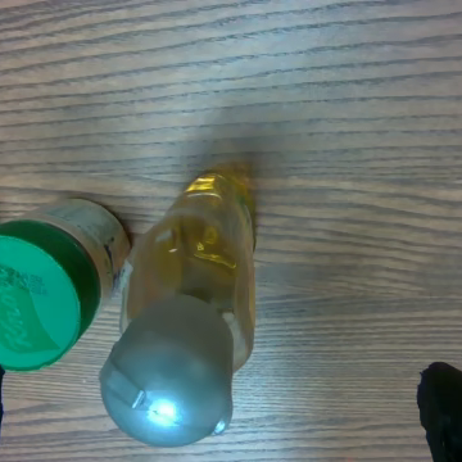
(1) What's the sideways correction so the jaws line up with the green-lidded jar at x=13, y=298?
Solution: Left by 9.0 cm
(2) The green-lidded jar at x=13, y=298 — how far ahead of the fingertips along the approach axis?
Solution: 7.9 cm
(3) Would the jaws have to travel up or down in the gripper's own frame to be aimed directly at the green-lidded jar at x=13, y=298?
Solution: Down
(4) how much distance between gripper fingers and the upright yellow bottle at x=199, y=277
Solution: 3.3 cm
